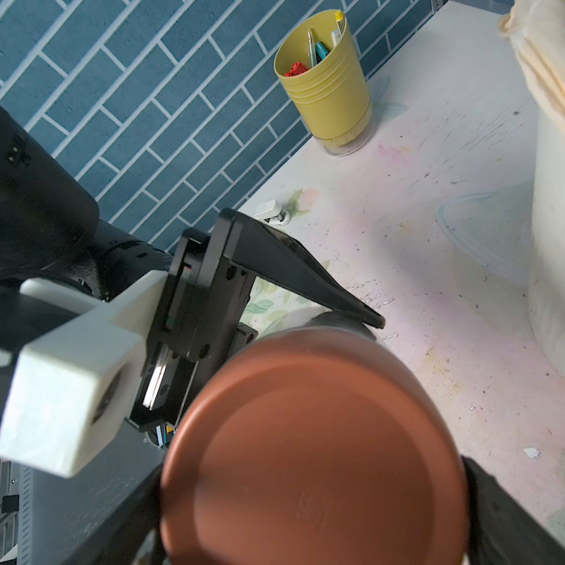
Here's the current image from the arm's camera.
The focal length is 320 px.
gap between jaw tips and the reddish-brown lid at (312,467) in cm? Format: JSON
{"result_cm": 2.2}
